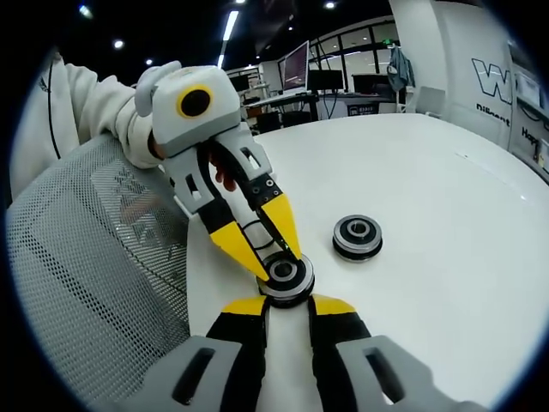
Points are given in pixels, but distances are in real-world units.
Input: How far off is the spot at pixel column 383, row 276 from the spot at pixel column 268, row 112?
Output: 383.3 cm
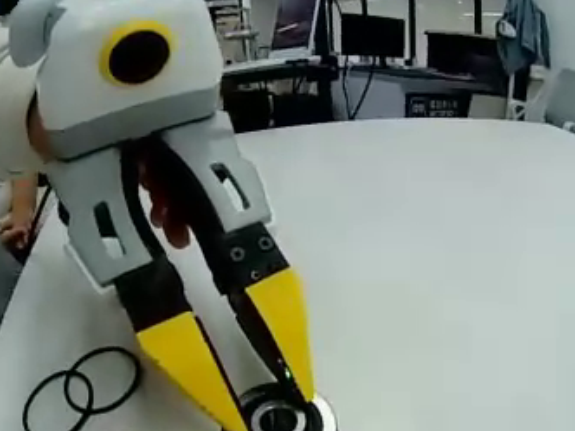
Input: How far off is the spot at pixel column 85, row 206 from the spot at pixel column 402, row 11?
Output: 451.4 cm
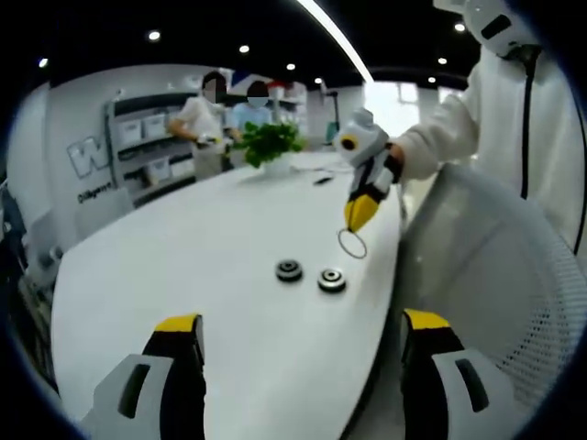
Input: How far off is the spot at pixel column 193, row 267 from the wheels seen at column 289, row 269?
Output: 20.3 cm
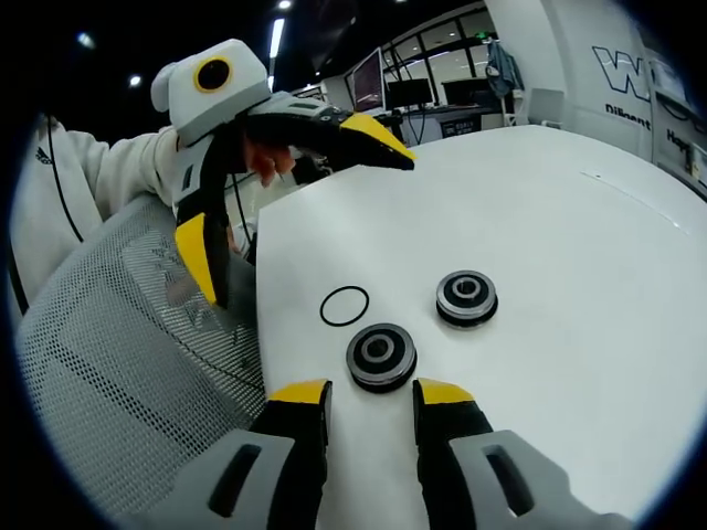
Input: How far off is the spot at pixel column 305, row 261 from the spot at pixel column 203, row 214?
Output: 17.2 cm
